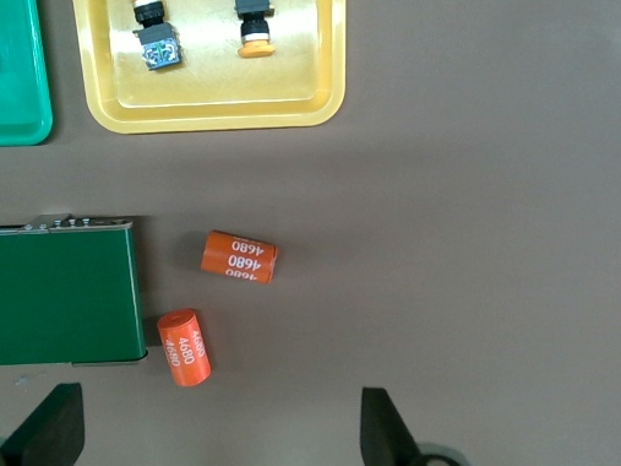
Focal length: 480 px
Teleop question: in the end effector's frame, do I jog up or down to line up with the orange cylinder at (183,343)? down
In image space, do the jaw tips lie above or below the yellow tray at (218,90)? below
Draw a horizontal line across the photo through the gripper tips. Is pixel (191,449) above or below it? below
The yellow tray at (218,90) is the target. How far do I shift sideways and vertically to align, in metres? left: 0.028 meters; up: 0.165 meters
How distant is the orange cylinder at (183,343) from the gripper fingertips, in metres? 0.389 meters
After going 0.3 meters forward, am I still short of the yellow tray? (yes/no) yes
